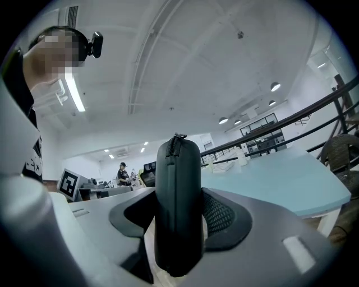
Q: Can you measure the point at <120, 149> to the point at <168, 107>?
(A) 5.56 m (B) 11.81 m
A: (A)
Q: Can you measure the point at <178, 130> to the point at <198, 89>?
(A) 2.20 m (B) 4.76 m
A: (A)
Q: Can you measure the point at <228, 180> to the point at <197, 129>?
(A) 3.13 m (B) 4.68 m (C) 2.09 m (D) 7.01 m
A: (B)
